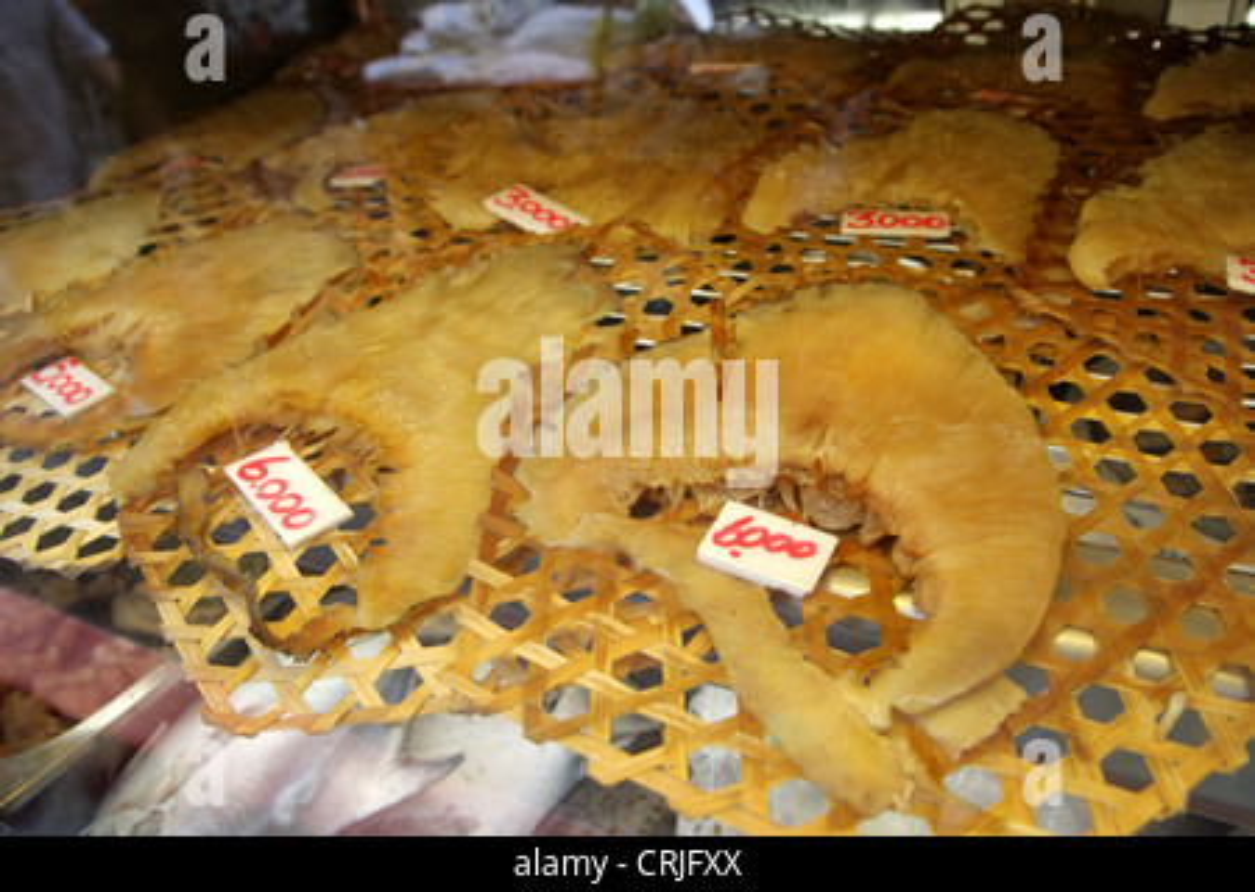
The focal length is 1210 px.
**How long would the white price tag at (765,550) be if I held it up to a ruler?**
Estimated 4.7 cm.

